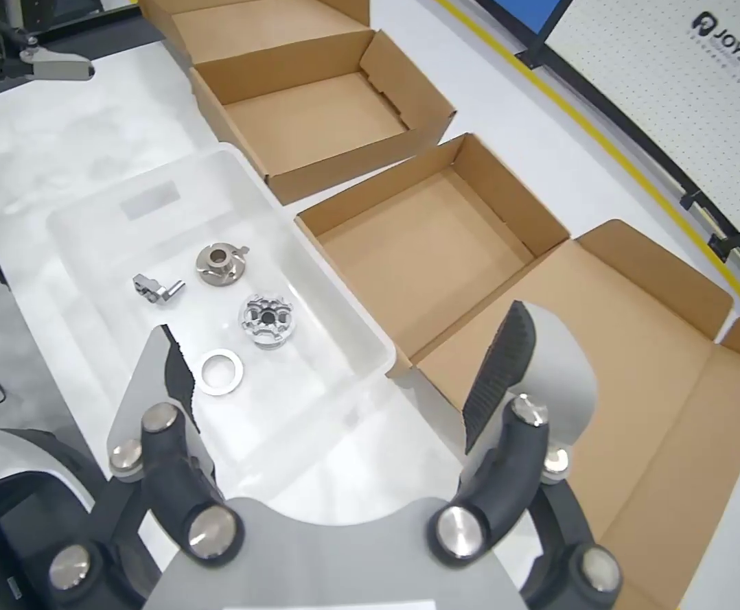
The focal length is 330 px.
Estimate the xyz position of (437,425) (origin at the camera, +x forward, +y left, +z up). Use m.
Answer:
(0.389, -0.075, -0.141)

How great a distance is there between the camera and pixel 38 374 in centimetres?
82.1

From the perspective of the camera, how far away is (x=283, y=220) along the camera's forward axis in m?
0.330

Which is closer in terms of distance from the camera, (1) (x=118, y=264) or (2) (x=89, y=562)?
(2) (x=89, y=562)

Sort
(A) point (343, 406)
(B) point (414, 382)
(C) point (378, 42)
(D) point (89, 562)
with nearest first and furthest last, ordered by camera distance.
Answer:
(D) point (89, 562), (A) point (343, 406), (B) point (414, 382), (C) point (378, 42)

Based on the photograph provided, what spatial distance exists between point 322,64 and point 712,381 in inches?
27.24

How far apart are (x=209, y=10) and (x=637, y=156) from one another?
2067 millimetres

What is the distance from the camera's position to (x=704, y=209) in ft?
5.322

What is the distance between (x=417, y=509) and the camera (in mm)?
63

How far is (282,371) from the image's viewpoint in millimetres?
366

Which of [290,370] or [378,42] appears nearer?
[290,370]

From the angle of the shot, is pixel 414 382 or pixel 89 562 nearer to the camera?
pixel 89 562

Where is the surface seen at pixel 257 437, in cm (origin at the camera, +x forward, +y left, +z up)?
(33.6, 11.6, -13.7)

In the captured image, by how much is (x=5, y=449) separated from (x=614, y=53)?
2.665 meters

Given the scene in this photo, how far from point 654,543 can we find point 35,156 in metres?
0.782

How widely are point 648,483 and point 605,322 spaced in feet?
0.566

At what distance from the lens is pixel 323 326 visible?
1.294ft

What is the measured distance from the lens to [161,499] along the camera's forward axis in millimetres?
65

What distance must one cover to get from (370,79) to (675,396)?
627 millimetres

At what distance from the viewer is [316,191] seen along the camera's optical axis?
1.477 ft

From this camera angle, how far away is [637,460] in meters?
0.311

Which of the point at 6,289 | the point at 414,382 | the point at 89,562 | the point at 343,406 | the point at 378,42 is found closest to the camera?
the point at 89,562

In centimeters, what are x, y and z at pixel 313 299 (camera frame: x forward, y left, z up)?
(39.7, 7.0, 0.3)
